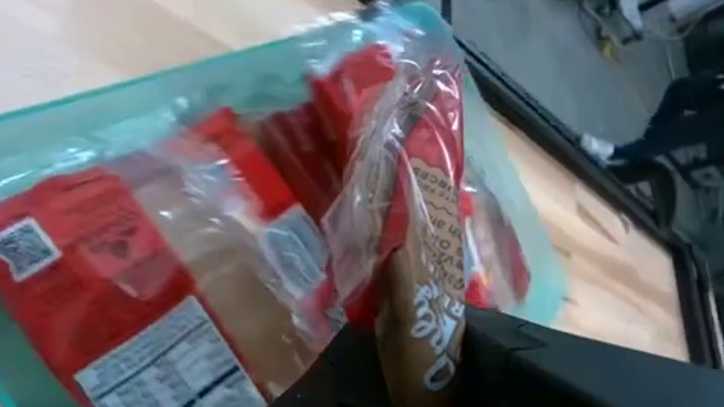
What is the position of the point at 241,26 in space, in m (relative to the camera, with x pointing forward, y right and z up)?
(0.300, -0.072, 0.105)

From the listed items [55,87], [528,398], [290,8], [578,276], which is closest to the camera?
[528,398]

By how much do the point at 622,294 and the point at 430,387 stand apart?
602 mm

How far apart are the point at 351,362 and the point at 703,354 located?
76.8 cm

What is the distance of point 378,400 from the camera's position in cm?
6.0

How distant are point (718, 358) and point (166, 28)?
78.1 centimetres

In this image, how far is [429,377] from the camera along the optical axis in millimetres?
69

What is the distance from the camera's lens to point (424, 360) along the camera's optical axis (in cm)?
6.9

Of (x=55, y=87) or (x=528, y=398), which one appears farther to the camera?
(x=55, y=87)

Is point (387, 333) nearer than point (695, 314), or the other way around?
point (387, 333)

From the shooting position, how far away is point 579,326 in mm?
479

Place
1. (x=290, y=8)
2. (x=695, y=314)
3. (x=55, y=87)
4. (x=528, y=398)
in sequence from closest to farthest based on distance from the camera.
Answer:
(x=528, y=398), (x=55, y=87), (x=290, y=8), (x=695, y=314)

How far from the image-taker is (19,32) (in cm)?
20.3

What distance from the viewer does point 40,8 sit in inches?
8.36

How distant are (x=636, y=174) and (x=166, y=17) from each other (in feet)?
2.008

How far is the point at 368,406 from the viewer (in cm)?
5.8

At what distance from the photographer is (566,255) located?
50.4cm

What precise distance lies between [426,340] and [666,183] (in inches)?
28.07

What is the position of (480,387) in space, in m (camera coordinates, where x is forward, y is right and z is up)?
(0.061, 0.015, -0.023)

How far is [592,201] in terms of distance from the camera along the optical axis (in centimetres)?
59.9

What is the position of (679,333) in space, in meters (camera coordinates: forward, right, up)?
(0.700, 0.459, -0.188)

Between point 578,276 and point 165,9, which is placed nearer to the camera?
point 165,9
